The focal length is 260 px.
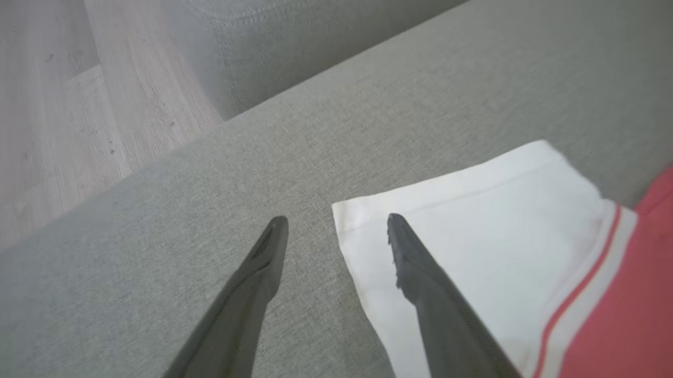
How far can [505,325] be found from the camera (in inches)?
4.76

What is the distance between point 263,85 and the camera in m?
0.331

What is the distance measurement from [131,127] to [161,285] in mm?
694

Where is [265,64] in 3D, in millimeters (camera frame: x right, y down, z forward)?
(-86, -167, 312)

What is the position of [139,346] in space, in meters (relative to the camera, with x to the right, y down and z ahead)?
(-0.105, 0.079, 0.131)

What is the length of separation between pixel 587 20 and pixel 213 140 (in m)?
0.320

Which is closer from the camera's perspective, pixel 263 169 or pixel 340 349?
pixel 340 349

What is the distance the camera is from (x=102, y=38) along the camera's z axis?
76.0cm

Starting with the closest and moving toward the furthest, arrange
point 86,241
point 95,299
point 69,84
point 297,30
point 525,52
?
1. point 95,299
2. point 86,241
3. point 525,52
4. point 297,30
5. point 69,84

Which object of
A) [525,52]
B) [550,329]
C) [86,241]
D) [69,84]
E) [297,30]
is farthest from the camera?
[69,84]

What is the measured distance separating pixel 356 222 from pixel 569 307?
0.114 meters

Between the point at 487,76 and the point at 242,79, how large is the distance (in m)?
0.274

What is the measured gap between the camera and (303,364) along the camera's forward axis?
12.2cm

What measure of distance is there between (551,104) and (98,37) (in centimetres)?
116.7

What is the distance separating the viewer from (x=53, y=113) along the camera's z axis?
0.669 m

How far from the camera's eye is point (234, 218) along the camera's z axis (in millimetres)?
155

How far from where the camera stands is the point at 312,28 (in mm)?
305

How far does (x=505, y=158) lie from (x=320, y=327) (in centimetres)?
14.4

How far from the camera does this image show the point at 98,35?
767mm

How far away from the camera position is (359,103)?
0.184 metres

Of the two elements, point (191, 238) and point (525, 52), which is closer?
point (191, 238)

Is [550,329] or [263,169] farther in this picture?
[263,169]

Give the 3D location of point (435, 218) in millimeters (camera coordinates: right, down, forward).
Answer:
(55, 10, 143)
